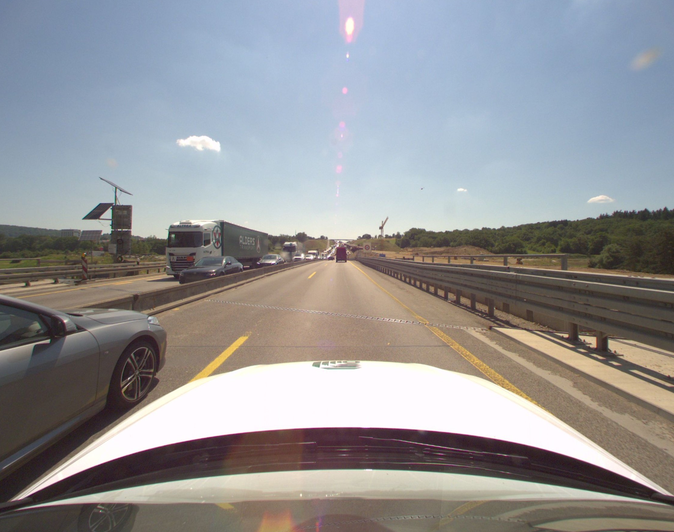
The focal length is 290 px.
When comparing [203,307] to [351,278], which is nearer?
[203,307]

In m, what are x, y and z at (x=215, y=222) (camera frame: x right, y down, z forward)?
(-8.48, -3.00, 20.05)

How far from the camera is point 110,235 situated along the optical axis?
19.8 metres

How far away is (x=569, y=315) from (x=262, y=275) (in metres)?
15.5

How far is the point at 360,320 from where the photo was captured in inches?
260

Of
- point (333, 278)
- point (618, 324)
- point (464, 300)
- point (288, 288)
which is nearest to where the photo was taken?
point (618, 324)

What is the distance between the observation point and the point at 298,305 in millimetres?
8714

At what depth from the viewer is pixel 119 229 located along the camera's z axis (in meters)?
19.9

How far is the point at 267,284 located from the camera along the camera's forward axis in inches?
573

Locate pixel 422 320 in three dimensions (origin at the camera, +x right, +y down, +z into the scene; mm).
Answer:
(1854, 1170, 6465)

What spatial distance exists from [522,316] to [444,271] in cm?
322

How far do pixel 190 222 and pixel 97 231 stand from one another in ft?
28.0

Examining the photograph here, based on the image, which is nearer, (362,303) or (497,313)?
(497,313)

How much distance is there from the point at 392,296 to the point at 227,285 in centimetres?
686

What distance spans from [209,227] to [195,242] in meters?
2.29

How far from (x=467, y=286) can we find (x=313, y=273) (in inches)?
562

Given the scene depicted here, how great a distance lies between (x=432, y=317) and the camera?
6.91m

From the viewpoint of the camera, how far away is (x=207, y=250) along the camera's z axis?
18.7 meters

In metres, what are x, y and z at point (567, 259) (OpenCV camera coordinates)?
(4.50, -0.13, 5.81)

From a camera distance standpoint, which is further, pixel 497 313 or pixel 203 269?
pixel 203 269

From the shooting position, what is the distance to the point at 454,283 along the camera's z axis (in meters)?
9.10

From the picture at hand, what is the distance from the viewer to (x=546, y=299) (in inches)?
197

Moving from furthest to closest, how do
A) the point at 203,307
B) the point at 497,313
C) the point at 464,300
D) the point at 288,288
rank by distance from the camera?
the point at 288,288, the point at 464,300, the point at 203,307, the point at 497,313
